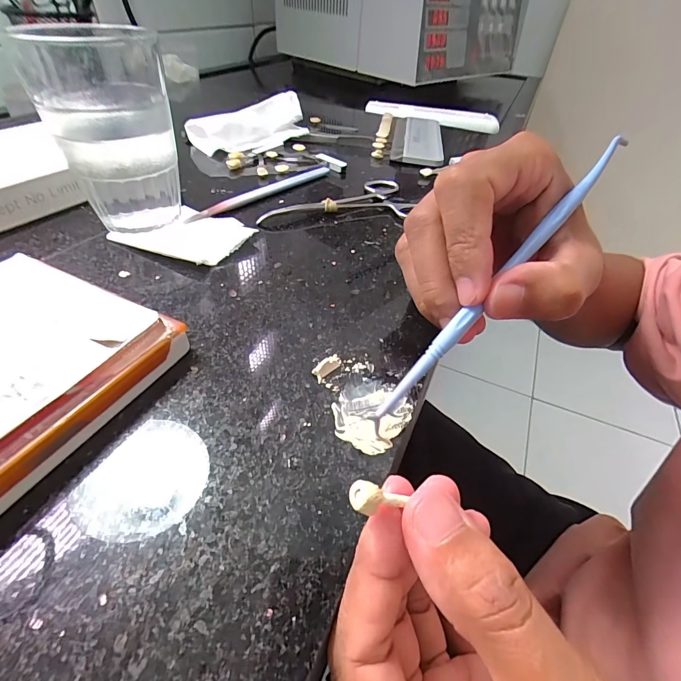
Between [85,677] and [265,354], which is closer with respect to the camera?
[85,677]

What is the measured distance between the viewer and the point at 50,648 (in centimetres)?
9.1

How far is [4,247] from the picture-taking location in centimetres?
21.3

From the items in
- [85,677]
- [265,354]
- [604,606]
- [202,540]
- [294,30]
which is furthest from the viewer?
[294,30]

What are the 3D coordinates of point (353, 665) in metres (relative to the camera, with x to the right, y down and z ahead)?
(0.003, 0.081, 0.094)

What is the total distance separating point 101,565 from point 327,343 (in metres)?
0.110

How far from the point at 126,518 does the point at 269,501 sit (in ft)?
0.139

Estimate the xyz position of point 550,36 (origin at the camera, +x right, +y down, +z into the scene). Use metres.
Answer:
(0.500, -0.724, 0.897)

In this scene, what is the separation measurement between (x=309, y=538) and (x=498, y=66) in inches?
35.10

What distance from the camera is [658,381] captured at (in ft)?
1.047

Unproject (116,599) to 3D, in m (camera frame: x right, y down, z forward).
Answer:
(-0.059, 0.068, 0.099)

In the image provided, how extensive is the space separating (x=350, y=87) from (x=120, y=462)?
31.13 inches

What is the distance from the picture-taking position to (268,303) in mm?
190

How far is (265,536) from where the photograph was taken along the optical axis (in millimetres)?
112

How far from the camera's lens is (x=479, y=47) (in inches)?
26.33

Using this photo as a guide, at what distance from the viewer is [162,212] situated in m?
0.238

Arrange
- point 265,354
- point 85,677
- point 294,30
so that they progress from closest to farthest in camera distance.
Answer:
point 85,677 < point 265,354 < point 294,30

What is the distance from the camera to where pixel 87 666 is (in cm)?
8.9

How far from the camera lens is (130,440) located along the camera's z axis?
0.132m

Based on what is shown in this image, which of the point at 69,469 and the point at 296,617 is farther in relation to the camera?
the point at 69,469

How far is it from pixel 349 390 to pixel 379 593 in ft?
0.238

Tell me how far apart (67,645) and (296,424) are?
0.269 feet

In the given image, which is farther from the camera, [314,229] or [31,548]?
[314,229]
